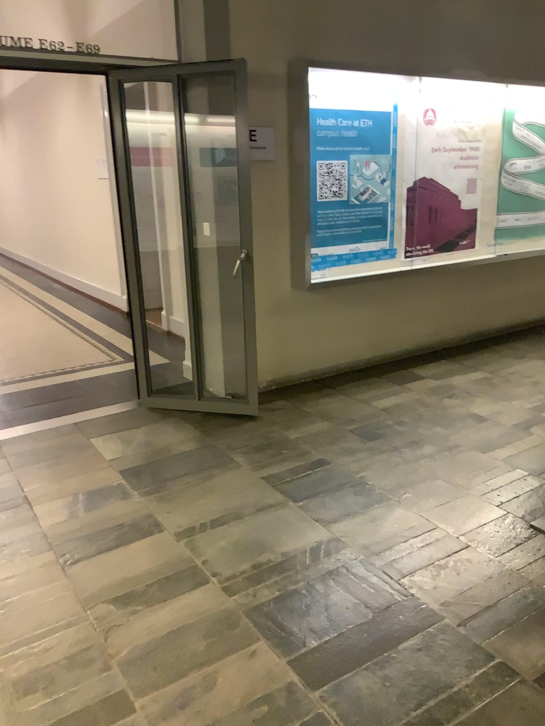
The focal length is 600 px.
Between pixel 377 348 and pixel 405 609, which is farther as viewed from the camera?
pixel 377 348

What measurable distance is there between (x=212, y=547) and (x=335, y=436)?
4.23ft

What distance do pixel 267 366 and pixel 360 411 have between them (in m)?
0.81

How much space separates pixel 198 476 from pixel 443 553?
130 centimetres

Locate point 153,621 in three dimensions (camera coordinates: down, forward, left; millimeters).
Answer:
(933, 2119, 413)

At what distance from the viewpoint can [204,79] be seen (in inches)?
136

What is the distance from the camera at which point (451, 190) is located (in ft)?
16.0

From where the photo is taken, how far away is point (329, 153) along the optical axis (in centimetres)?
425

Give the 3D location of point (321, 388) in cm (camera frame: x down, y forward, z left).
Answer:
(25, 444, -36)

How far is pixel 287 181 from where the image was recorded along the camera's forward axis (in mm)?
4137

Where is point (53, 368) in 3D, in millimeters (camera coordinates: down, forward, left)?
(111, 4898, 1760)

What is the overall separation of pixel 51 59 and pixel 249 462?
8.52ft

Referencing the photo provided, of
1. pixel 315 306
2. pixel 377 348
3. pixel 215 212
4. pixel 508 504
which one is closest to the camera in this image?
pixel 508 504

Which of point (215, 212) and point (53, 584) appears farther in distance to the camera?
point (215, 212)

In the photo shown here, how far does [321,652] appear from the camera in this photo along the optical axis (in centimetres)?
197

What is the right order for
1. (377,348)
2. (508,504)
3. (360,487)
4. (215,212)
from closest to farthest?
(508,504)
(360,487)
(215,212)
(377,348)

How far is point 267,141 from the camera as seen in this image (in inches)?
159

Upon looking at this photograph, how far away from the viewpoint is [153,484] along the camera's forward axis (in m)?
3.08

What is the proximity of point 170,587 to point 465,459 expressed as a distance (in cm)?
177

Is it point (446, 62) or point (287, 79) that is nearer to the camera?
point (287, 79)

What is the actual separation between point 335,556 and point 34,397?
2.71 meters

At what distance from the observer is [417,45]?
452 centimetres

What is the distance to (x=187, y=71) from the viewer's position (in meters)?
3.46
